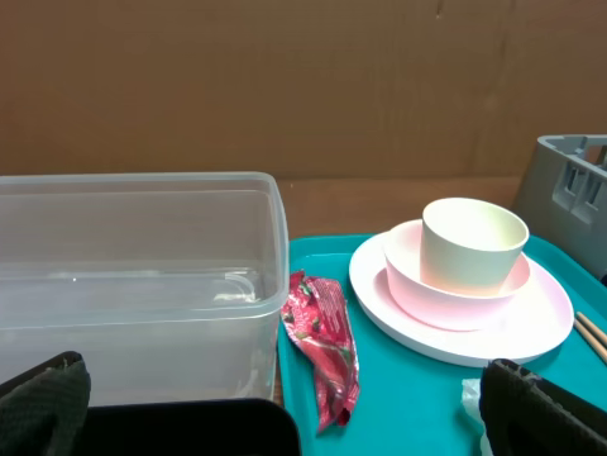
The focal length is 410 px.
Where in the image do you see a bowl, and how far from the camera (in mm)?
[450,309], 314 mm

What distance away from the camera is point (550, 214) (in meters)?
0.461

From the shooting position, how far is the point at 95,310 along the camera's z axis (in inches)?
13.74

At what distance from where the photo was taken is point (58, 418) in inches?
3.21

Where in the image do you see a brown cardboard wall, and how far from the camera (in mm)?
(261, 77), 549 mm

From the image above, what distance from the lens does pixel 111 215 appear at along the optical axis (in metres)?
0.362

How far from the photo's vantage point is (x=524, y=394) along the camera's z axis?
81mm

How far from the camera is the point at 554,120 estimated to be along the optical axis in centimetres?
61.6

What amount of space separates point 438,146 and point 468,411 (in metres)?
0.438

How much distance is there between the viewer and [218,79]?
546 millimetres

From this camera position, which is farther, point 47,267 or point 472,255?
point 47,267

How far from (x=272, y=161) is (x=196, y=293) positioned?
0.948 feet

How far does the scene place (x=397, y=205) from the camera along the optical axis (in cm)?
55.6

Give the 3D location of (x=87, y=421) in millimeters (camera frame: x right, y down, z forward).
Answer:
(-119, 106, 220)

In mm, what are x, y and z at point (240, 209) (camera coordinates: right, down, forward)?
(-57, -17, 373)

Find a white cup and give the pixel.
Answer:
(473, 243)

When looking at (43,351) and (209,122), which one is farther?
(209,122)

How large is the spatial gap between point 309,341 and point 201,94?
39.2 centimetres

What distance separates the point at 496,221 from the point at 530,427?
27.3cm

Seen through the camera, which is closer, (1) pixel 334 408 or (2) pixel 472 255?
(1) pixel 334 408
